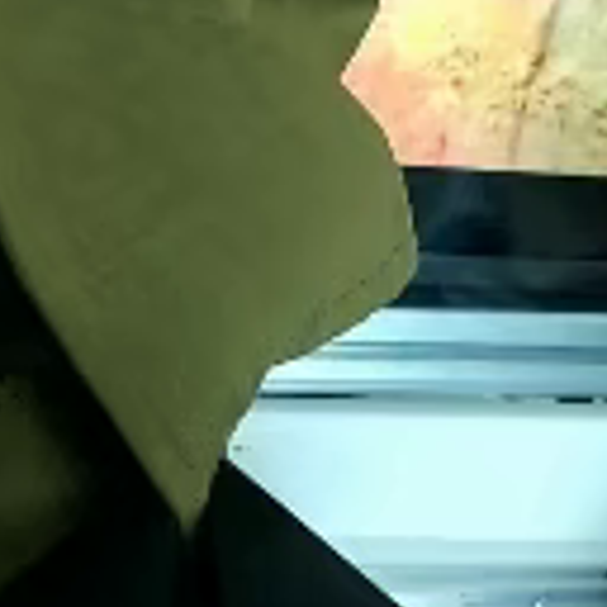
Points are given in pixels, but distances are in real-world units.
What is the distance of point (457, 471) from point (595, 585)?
0.12 m

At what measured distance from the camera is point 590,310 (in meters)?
0.56

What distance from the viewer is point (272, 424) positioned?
521mm

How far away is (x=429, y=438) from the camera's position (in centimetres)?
54.6

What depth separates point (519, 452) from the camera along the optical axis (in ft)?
1.85

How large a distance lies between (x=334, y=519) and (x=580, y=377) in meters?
0.14

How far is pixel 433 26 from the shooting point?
1.455 ft

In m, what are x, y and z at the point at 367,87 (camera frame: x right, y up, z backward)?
(0.025, 0.086, -0.446)

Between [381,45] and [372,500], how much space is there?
22.8 centimetres

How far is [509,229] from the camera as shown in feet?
1.70

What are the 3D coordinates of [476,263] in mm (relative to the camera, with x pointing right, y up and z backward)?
(81, 19, -525)

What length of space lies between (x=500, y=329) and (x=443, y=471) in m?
0.08

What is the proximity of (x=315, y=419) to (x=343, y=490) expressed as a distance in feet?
0.14

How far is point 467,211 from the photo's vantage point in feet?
1.67

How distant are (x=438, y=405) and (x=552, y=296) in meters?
0.08

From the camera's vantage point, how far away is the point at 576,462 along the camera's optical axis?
22.63 inches

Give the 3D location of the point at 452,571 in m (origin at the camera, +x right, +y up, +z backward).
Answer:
(0.078, -0.140, -0.573)

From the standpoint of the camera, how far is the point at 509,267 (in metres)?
0.53
